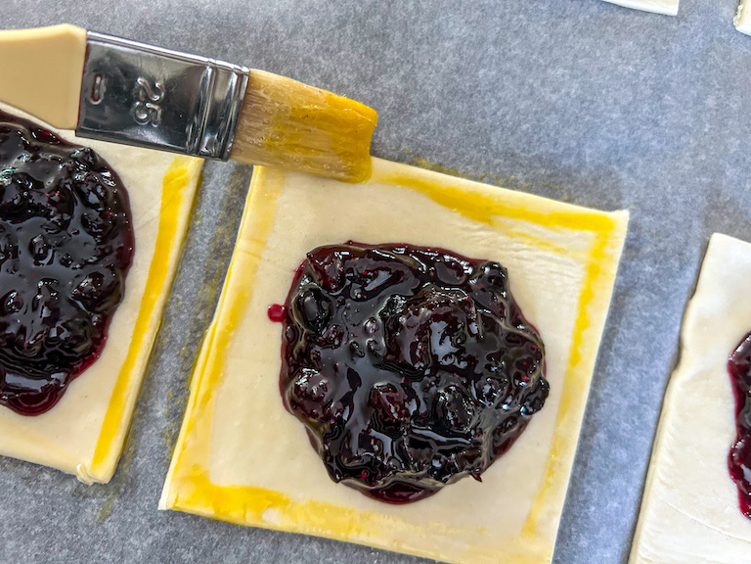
Question: Find the distance between the surface at x=430, y=388 and the camera. Tell me briefly.
Answer: Maybe 19.7 cm.

Question: Could you tell me how far apart the brush metal ferrule at x=159, y=98 and the brush bristle at x=302, y=129 really are? Tell me briefly.
Answer: ~3.8 cm

Question: Please determine whether the surface at x=40, y=70 is closer to the camera than the surface at x=24, y=356. Answer yes or no.
Answer: Yes.

Question: For this image, determine the depth of the brush bristle. Tell me briefly.
Answer: Roughly 21.0 cm from the viewpoint.

Question: Tell me how far into the scene the brush metal ferrule sits, measured from the camera. Tell me briefly.
Answer: Looks like 19.3 cm.

Question: Looking at this photo, what's the depth of the surface at x=111, y=126? Tell me briefly.
Answer: Around 19.1 cm.

